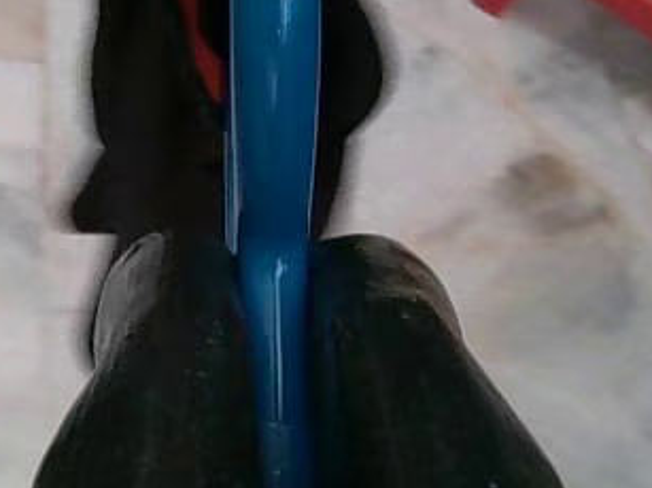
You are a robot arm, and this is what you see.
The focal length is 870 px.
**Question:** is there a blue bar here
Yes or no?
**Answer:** yes

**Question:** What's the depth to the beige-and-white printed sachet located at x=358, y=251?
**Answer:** beige-and-white printed sachet not visible

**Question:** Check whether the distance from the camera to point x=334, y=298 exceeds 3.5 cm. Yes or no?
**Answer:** yes

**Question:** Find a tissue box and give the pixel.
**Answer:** no tissue box in view

